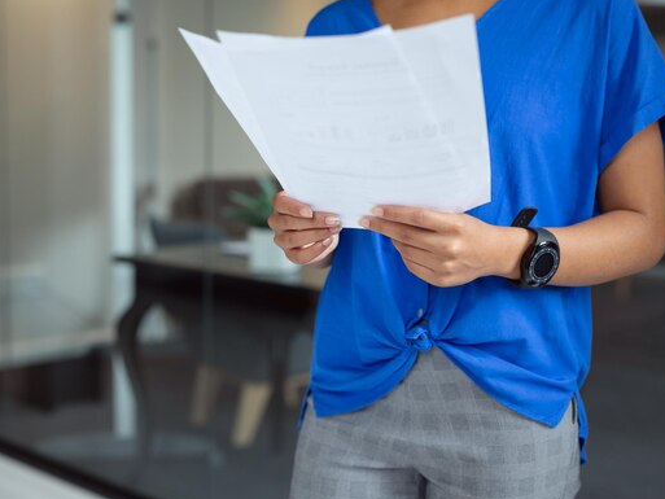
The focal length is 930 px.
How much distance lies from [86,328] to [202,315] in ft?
1.94

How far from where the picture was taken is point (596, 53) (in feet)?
3.43

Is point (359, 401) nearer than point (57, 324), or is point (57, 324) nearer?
point (359, 401)

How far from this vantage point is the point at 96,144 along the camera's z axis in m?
2.81

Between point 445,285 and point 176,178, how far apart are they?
1677 mm

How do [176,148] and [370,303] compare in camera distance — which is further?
[176,148]

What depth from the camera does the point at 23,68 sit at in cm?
306

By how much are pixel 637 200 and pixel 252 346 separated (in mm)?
1468

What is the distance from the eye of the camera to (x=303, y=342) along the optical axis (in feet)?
7.37

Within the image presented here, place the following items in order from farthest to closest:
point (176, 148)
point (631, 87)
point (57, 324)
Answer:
point (57, 324) → point (176, 148) → point (631, 87)

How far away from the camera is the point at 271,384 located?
2.33 meters

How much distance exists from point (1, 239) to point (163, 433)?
106 cm

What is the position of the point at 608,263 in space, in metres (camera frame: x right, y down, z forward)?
(0.31, 0.02, 1.05)

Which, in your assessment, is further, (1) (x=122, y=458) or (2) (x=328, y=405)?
(1) (x=122, y=458)

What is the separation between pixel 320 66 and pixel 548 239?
1.05ft

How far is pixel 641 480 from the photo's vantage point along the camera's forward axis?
71.4 inches

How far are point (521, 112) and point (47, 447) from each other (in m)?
2.48

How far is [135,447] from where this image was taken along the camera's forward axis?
274 cm

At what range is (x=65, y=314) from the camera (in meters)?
3.00

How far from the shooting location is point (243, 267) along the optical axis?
7.85 feet

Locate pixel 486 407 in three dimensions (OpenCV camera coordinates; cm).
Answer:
(18, 18, 106)

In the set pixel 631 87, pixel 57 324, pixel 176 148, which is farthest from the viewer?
pixel 57 324

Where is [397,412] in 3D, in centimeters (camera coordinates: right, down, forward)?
(8, 19, 110)
